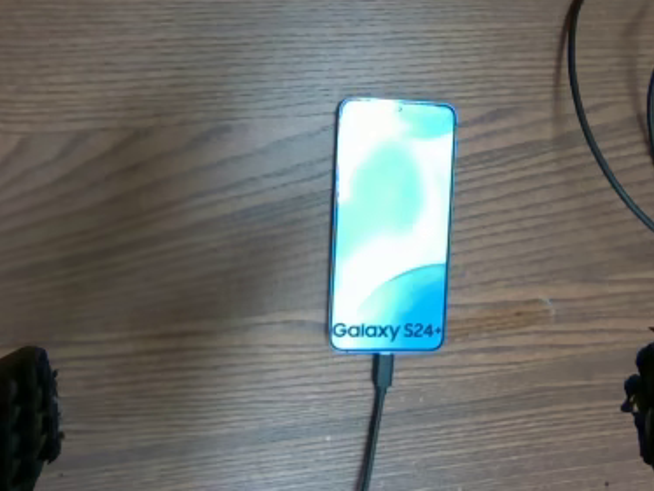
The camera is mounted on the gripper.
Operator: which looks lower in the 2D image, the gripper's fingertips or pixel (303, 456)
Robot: pixel (303, 456)
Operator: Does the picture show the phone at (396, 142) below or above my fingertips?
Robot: above
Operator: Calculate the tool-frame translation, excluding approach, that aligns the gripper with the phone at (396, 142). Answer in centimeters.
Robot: 4.1 centimeters to the right and 6.4 centimeters down
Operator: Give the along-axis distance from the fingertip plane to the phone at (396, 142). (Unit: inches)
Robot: 10.1 inches
